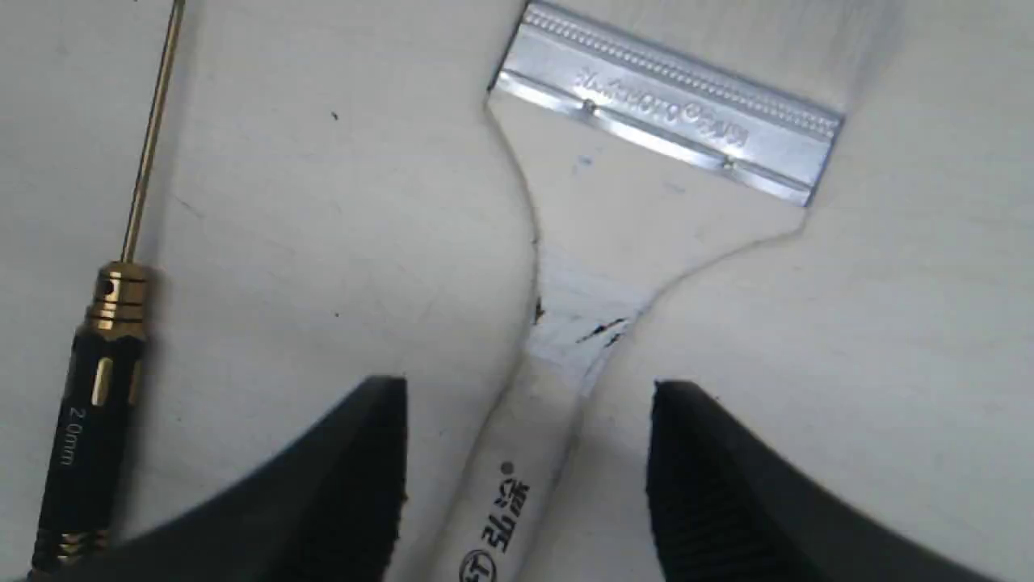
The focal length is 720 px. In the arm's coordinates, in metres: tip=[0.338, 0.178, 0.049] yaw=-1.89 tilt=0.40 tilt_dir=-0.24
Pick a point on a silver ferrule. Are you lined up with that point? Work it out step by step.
Silver ferrule: pixel (670, 122)
Where the gripper would land: (534, 377)
Gap right in the image: about 0.037 m
Gap up in the image: about 0.071 m
Image right, in the arm's axes = (cos(yaw), sin(yaw)) = (cos(-1.89), sin(-1.89)) = (-0.314, -0.949)
Image up, in the arm's axes = (-sin(yaw), cos(yaw)) = (0.949, -0.314)
Move = gap right * image right + gap up * image up = 0.037 * (-0.314, -0.949) + 0.071 * (0.949, -0.314) = (0.056, -0.057) m
New position = tip + move = (0.338, 0.178) + (0.056, -0.057) = (0.394, 0.121) m
Distance to move = sqrt(0.056^2 + (-0.057)^2) = 0.080 m
Lined up (within 0.02 m)? 0.080 >= 0.02, so no
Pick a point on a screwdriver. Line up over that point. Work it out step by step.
Screwdriver: pixel (98, 389)
Where the gripper would land: (534, 377)
Gap right in the image: about -0.112 m
Gap up in the image: about -0.005 m
Image right, in the arm's axes = (cos(yaw), sin(yaw)) = (cos(-1.89), sin(-1.89)) = (-0.314, -0.949)
Image up, in the arm's axes = (-sin(yaw), cos(yaw)) = (0.949, -0.314)
Move = gap right * image right + gap up * image up = -0.112 * (-0.314, -0.949) + (-0.005) * (0.949, -0.314) = (0.030, 0.108) m
New position = tip + move = (0.338, 0.178) + (0.030, 0.108) = (0.368, 0.286) m
Distance to move = sqrt(0.030^2 + 0.108^2) = 0.112 m
Already lined up (within 0.02 m)? 0.112 >= 0.02, so no
